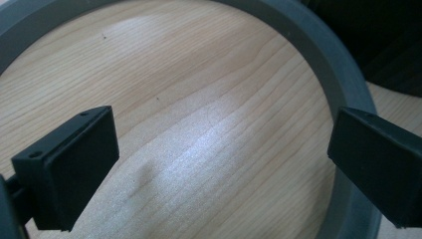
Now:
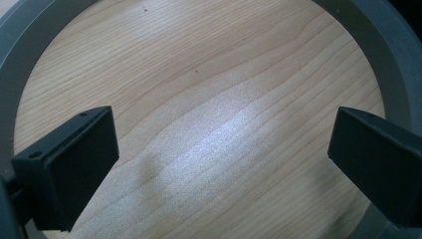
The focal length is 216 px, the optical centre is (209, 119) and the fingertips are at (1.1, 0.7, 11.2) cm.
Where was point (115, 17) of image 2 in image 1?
[73, 45]
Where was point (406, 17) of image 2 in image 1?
[345, 41]
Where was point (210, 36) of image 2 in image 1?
[170, 62]
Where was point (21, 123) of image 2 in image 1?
out of view
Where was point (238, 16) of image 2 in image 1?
[197, 41]
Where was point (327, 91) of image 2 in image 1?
[283, 110]
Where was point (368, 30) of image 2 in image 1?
[315, 52]
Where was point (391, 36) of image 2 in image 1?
[334, 59]
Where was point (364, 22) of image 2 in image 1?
[311, 45]
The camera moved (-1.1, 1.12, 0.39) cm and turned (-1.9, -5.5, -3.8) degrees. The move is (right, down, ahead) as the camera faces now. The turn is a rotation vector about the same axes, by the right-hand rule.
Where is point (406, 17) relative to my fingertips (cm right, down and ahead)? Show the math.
Same point in image 1: (345, 41)
Lens distortion: small
Corrected for the turn = (345, 41) rotated by (1.9, 5.5, 3.8) degrees = (384, 38)
Parallax in x = 384 - 406 = -22 px
Pixels from centre = 384 - 209 = 175 px
Depth = (focal length × move right - pixels from centre × move ahead) / parallax = (216 × (-1.1) - 175 × 0.39) / (-22) = (-237.6 - 68.25) / (-22) = -305.85 / (-22) = 13.9 cm
Right of the camera = (x - centre x) × depth / focal length = (406 - 209) × 13.9 / 216 = 12.7 cm
Down from the camera = (y - centre y) × depth / focal length = (17 - 119) × 13.9 / 216 = -6.6 cm
From the fingertips = (right, down, depth) - fingertips = (12.7, -6.6, 13.9) - (1.1, 0.7, 11.2) = (11.6, -7.3, 2.7) cm
Between the fingers? no
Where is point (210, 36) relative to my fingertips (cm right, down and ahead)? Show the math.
Same point in image 1: (170, 62)
Lens distortion: small
Corrected for the turn = (170, 62) rotated by (1.9, 5.5, 3.8) degrees = (195, 53)
Parallax in y = 53 - 36 = 17 px
Pixels from centre = 53 - 119 = -66 px
Depth = (focal length × move down - pixels from centre × move ahead) / parallax = (216 × 1.12 - (-66) × 0.39) / 17 = (241.92 - (-25.74)) / 17 = 267.66 / 17 = 15.7 cm
Right of the camera = (x - centre x) × depth / focal length = (210 - 209) × 15.7 / 216 = 0.1 cm
Down from the camera = (y - centre y) × depth / focal length = (36 - 119) × 15.7 / 216 = -6.0 cm
From the fingertips = (right, down, depth) - fingertips = (0.1, -6.0, 15.7) - (1.1, 0.7, 11.2) = (-1.0, -6.7, 4.5) cm
Between the fingers? no
